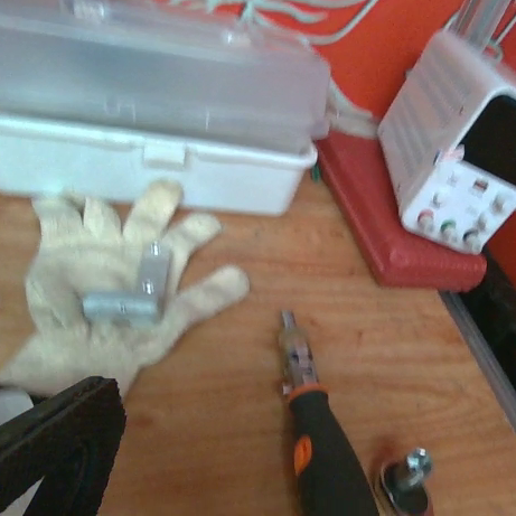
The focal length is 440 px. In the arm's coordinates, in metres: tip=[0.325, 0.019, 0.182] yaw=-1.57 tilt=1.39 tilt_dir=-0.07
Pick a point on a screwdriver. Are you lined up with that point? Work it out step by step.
Screwdriver: pixel (334, 487)
Spot straight below the gripper: below the image
Offset right in the image ≈ 0.052 m
Offset up in the image ≈ 0.043 m
Image right, in the arm's axes = (cos(yaw), sin(yaw)) = (cos(-1.57), sin(-1.57)) = (0.001, -1.000)
Image up, in the arm's axes = (-sin(yaw), cos(yaw)) = (1.000, 0.001)
Move = offset right × image right + offset up × image up = 0.052 × (0.001, -1.000) + 0.043 × (1.000, 0.001) = (0.043, -0.052) m
New position = tip + move = (0.325, 0.019) + (0.043, -0.052) = (0.368, -0.033) m
Distance to move = √(0.043² + (-0.052)²) = 0.067 m
Lined up (within 0.02 m)? 0.067 ≥ 0.02, so no
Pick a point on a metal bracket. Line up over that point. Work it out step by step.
Metal bracket: pixel (140, 306)
Spot straight below the gripper: below the image
Offset right in the image ≈ -0.076 m
Offset up in the image ≈ 0.138 m
Image right, in the arm's axes = (cos(yaw), sin(yaw)) = (cos(-1.57), sin(-1.57)) = (0.001, -1.000)
Image up, in the arm's axes = (-sin(yaw), cos(yaw)) = (1.000, 0.001)
Move = offset right × image right + offset up × image up = -0.076 × (0.001, -1.000) + 0.138 × (1.000, 0.001) = (0.138, 0.076) m
New position = tip + move = (0.325, 0.019) + (0.138, 0.076) = (0.463, 0.095) m
Distance to move = √(0.138² + 0.076²) = 0.158 m
Lined up before moving (within 0.02 m)? 0.158 ≥ 0.02, so no
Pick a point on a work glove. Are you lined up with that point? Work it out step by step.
Work glove: pixel (87, 253)
Spot straight below the gripper: below the image
Offset right in the image ≈ -0.129 m
Offset up in the image ≈ 0.186 m
Image right, in the arm's axes = (cos(yaw), sin(yaw)) = (cos(-1.57), sin(-1.57)) = (0.001, -1.000)
Image up, in the arm's axes = (-sin(yaw), cos(yaw)) = (1.000, 0.001)
Move = offset right × image right + offset up × image up = -0.129 × (0.001, -1.000) + 0.186 × (1.000, 0.001) = (0.186, 0.129) m
New position = tip + move = (0.325, 0.019) + (0.186, 0.129) = (0.511, 0.148) m
Distance to move = √(0.186² + 0.129²) = 0.226 m
Lined up (within 0.02 m)? 0.226 ≥ 0.02, so no
